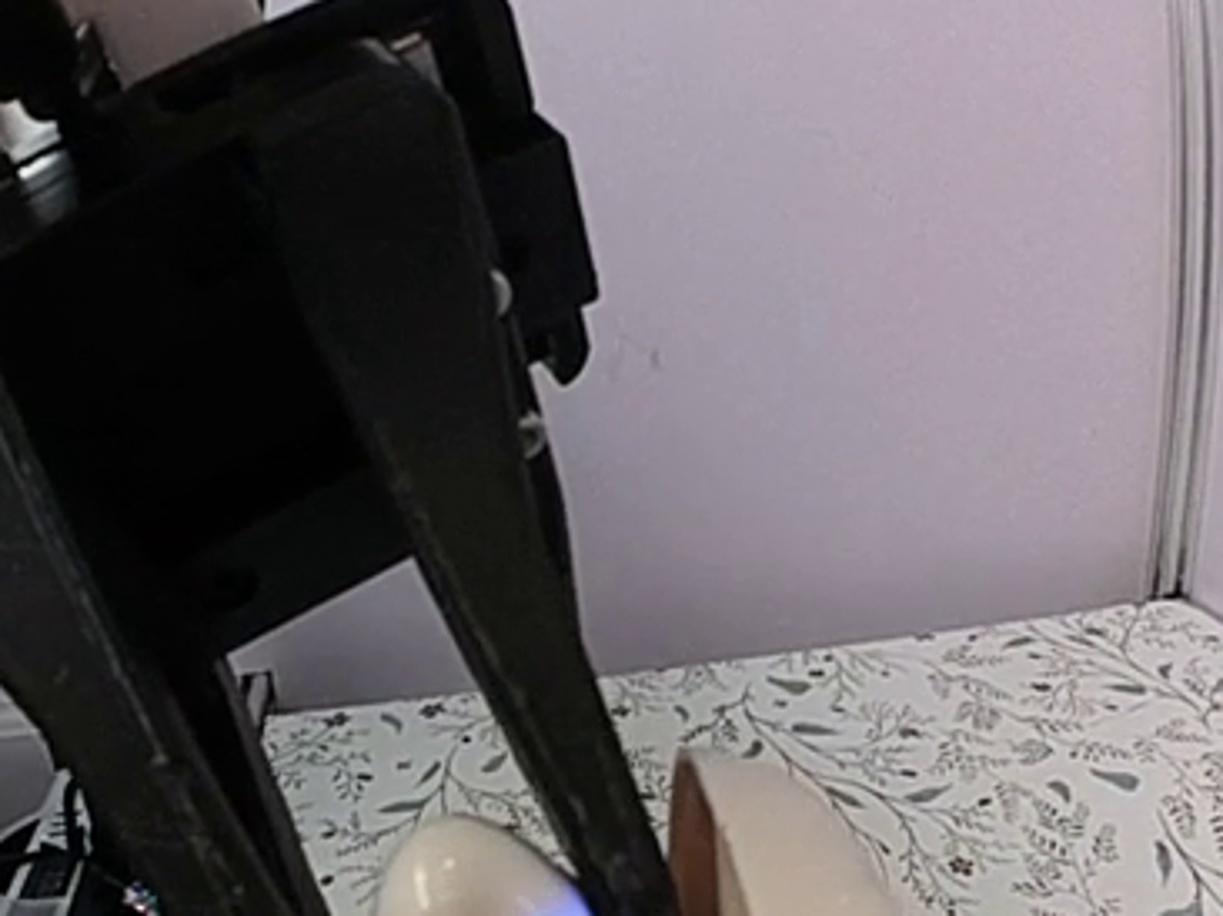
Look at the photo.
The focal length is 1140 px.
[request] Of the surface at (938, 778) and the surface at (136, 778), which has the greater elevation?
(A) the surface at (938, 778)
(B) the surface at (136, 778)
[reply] (B)
